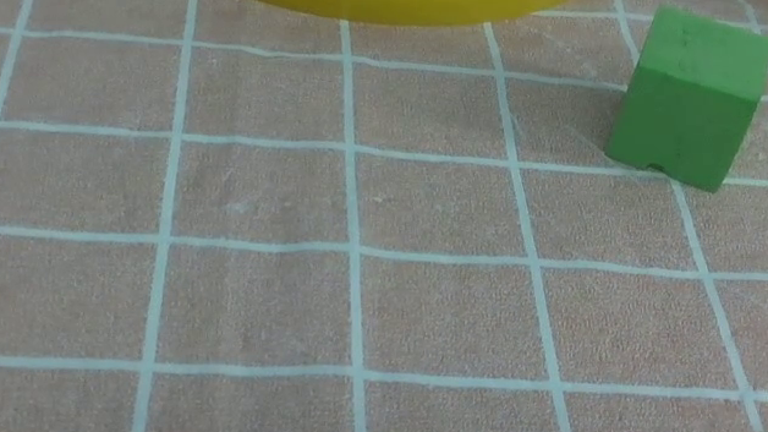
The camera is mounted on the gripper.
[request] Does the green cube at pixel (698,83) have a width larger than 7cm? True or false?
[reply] false
